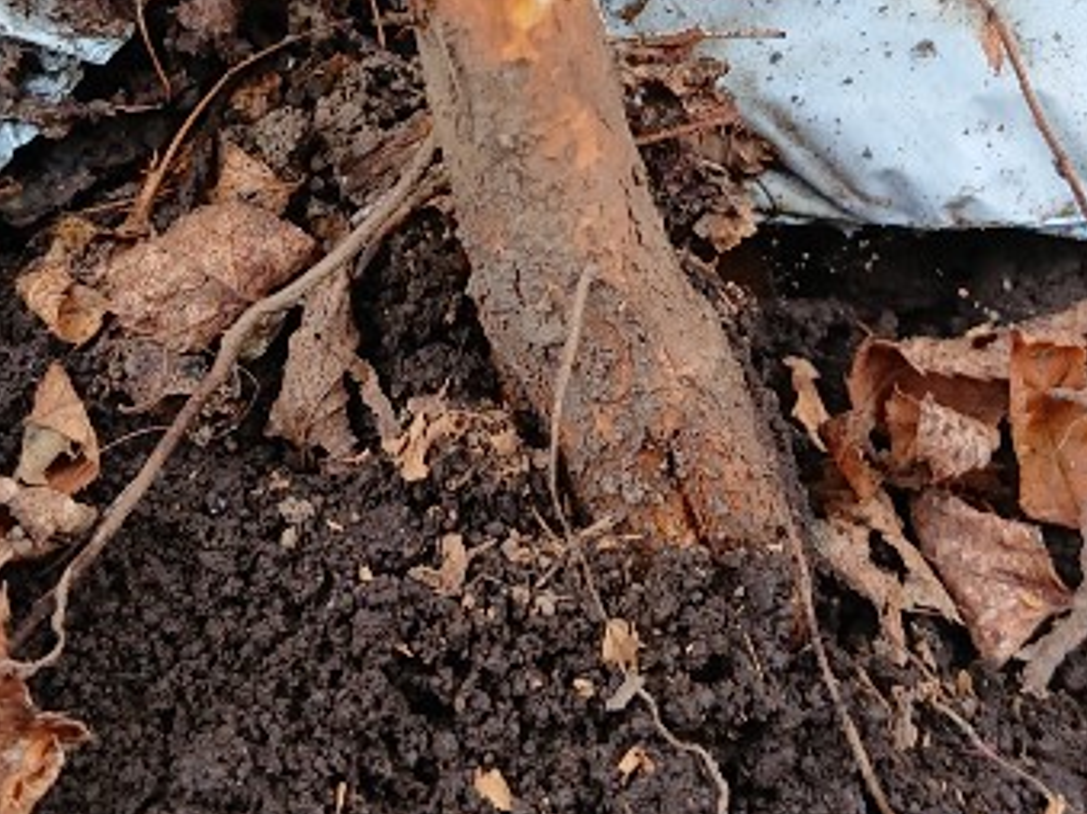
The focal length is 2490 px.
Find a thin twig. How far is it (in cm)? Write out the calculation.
Position in the image: (216, 386)
Edges: (24, 629), (428, 136)
Span in the image = √((428 − 24)² + (629 − 136)²) = 637 px
Actual span ≈ 11.8 cm
Distance from the camera = focal length × actual span / span in the image = 2490 × 11.8 / 637 = 46.1 cm
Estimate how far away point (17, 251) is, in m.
0.50
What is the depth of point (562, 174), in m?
0.43
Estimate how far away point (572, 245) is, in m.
0.44
